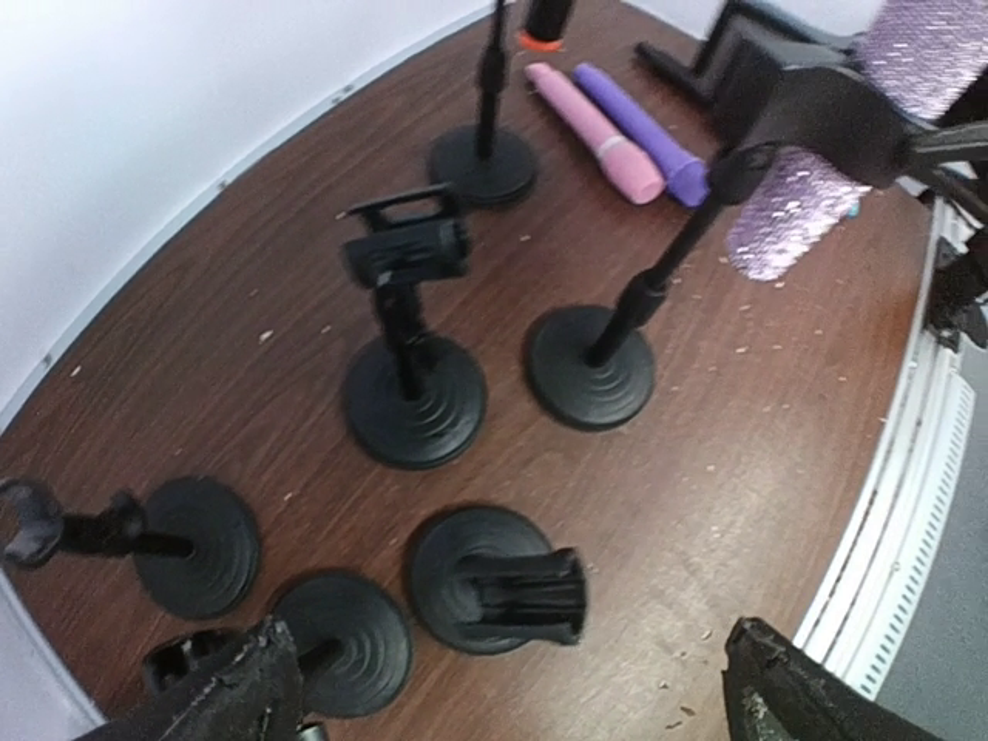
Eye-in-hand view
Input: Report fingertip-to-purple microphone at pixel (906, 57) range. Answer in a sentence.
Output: I'd put it at 20.7 cm.
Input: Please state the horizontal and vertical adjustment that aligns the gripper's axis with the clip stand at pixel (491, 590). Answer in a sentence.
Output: Aligning the claw with the clip stand at pixel (491, 590) in the tool frame takes 0.8 cm to the left and 6.3 cm down.
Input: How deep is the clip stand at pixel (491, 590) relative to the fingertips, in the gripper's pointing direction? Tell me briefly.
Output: Still 7.8 cm.
